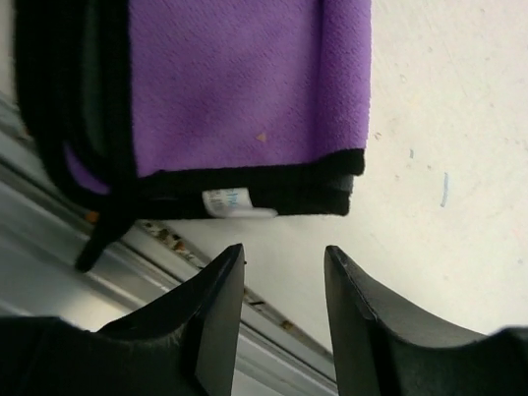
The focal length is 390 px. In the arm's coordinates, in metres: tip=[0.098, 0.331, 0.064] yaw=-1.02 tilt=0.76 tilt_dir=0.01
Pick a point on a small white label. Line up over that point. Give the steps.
Small white label: at (223, 202)
Going straight down, the gripper lands at: (235, 219)
Gap right in the picture ≈ -0.015 m
Gap up in the picture ≈ 0.016 m
Picture right, in the arm's axes = (cos(yaw), sin(yaw)) = (cos(-1.02), sin(-1.02)) = (0.523, -0.852)
Picture up, in the arm's axes = (-sin(yaw), cos(yaw)) = (0.852, 0.523)
Move = gap right · picture right + gap up · picture up = -0.015 · (0.523, -0.852) + 0.016 · (0.852, 0.523) = (0.006, 0.021) m
Goal = tip + move = (0.098, 0.331) + (0.006, 0.021) = (0.104, 0.352) m
Distance to move = √(0.006² + 0.021²) = 0.022 m
Already lined up (within 0.02 m)? 0.022 ≥ 0.02, so no
